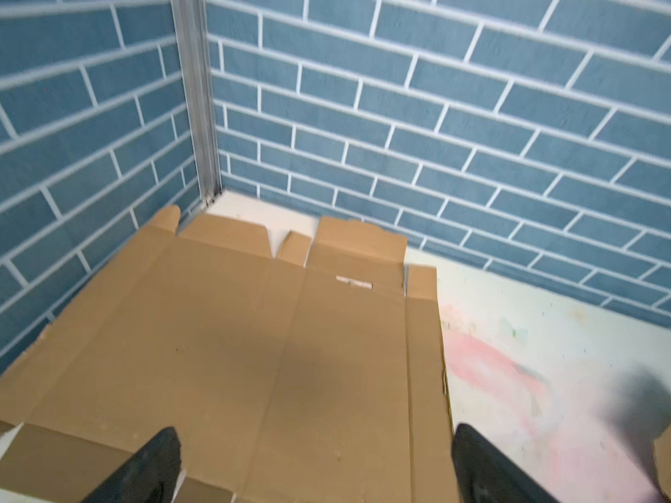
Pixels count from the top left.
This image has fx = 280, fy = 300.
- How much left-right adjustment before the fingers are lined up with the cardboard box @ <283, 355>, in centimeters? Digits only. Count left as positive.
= 3.3
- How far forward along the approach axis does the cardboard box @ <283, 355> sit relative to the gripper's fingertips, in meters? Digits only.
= 0.207
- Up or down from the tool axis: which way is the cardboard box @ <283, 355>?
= down
